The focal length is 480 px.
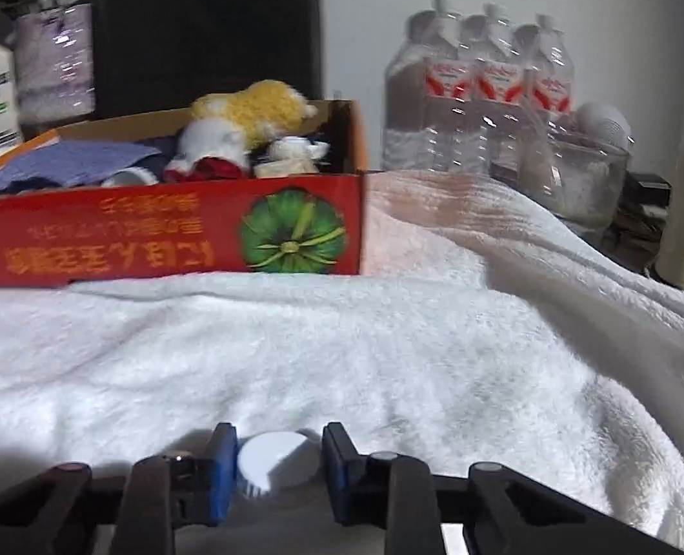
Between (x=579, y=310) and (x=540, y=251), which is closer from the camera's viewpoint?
(x=579, y=310)

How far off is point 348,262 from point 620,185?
0.668 ft

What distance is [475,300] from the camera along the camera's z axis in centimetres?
24.6

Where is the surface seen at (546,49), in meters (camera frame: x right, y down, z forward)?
(0.249, -0.272, 0.489)

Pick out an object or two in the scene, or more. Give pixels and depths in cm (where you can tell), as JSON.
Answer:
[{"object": "small white round cap", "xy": [279, 460], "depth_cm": 12.2}, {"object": "glass bowl", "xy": [582, 180]}, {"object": "red cardboard box", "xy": [124, 244], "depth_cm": 25.9}, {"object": "white towel", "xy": [343, 360], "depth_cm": 21.8}, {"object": "purple cloth", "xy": [72, 160], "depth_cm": 29.8}]

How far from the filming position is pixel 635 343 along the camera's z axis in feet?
0.64

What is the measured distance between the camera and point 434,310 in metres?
0.24

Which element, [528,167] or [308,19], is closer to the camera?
[528,167]

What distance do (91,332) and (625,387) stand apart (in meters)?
0.28

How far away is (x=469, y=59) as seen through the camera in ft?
1.67

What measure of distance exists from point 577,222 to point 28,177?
369mm

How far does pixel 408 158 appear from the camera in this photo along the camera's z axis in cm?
59.8

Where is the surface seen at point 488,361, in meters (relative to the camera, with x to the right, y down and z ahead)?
(0.068, 0.038, 0.213)

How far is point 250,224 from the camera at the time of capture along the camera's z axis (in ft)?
0.83

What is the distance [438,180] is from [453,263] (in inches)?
4.57

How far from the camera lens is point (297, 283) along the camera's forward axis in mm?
256

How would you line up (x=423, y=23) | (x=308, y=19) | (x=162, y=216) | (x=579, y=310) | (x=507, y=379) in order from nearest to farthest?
(x=507, y=379) → (x=579, y=310) → (x=162, y=216) → (x=308, y=19) → (x=423, y=23)

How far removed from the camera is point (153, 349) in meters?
0.22
